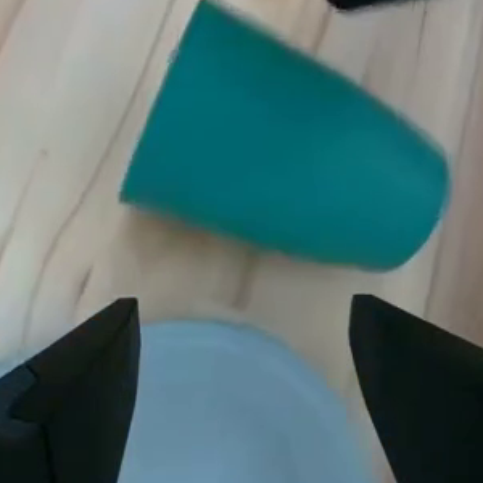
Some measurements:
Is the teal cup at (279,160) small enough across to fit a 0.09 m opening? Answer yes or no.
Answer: yes
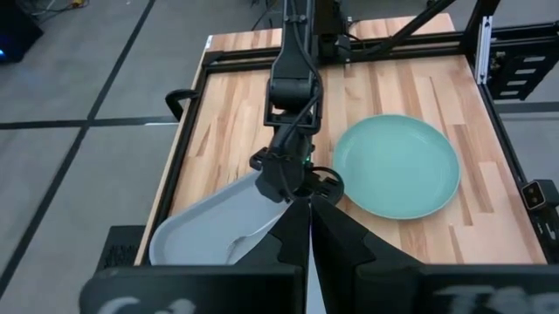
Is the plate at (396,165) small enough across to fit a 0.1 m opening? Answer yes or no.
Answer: no
